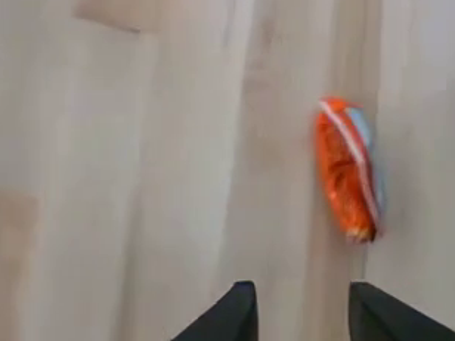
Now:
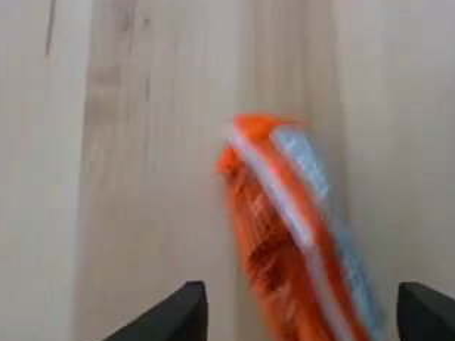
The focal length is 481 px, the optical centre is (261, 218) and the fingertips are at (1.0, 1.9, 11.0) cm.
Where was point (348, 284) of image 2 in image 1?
[375, 185]
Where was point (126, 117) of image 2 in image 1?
[265, 89]
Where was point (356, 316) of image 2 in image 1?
[377, 201]
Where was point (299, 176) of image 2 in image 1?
[357, 132]
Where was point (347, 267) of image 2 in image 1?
[375, 177]
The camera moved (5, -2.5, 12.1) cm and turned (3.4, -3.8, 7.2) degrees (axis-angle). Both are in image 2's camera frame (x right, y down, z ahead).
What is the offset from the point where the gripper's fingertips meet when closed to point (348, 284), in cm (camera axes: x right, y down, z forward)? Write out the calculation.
Same point in image 1: (375, 185)
Lens distortion: small
With the camera's turn undone = (375, 185) rotated by (-3.4, 3.8, -7.2) degrees = (405, 197)
Shift in y = 197 - 284 = -87 px
Pixels from centre = 197 - 218 = -21 px
Depth = (focal length * move down - pixels from centre * move ahead) / shift = (481 * (-2.5) - (-21) * 12.1) / (-87) = (-1202.5 - (-254.1)) / (-87) = -948.4 / (-87) = 10.9 cm
Right of the camera = (x - centre x) * depth / focal length = (348 - 261) * 10.9 / 481 = 2.0 cm
Down from the camera = (y - centre y) * depth / focal length = (284 - 218) * 10.9 / 481 = 1.5 cm
Offset = (right, down, depth) - fingertips = (2.0, 1.5, 10.9) - (1.0, 1.9, 11.0) = (1.0, -0.4, -0.1) cm
Between the fingers? yes
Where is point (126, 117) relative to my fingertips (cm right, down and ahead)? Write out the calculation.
Same point in image 1: (265, 89)
Lens distortion: small
With the camera's turn undone = (265, 89) rotated by (-3.4, 3.8, -7.2) degrees = (282, 117)
Shift in x = 282 - 126 = 156 px
Pixels from centre = 282 - 261 = 21 px
Depth = (focal length * move right - pixels from centre * move ahead) / shift = (481 * 5 - 21 * 12.1) / 156 = (2405 - 254.1) / 156 = 2150.9 / 156 = 13.8 cm
Right of the camera = (x - centre x) * depth / focal length = (126 - 261) * 13.8 / 481 = -3.9 cm
Down from the camera = (y - centre y) * depth / focal length = (117 - 218) * 13.8 / 481 = -2.9 cm
Offset = (right, down, depth) - fingertips = (-3.9, -2.9, 13.8) - (1.0, 1.9, 11.0) = (-4.9, -4.8, 2.8) cm
Between the fingers? no
